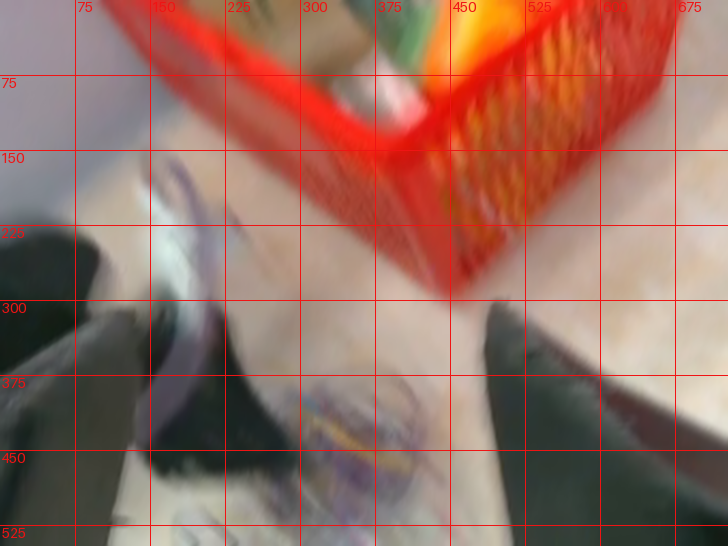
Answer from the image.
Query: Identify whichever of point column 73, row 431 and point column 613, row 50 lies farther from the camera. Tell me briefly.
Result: Point column 613, row 50 is further.
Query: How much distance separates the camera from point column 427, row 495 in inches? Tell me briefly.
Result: Around 22.3 in.
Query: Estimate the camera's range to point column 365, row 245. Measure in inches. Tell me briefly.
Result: Somewhere near 27.0 in.
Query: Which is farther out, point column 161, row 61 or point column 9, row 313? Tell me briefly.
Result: Point column 161, row 61 is further away.
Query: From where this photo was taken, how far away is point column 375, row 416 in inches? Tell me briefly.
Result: 23.8 in.
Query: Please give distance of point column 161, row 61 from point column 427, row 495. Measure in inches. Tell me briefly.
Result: About 16.2 in.
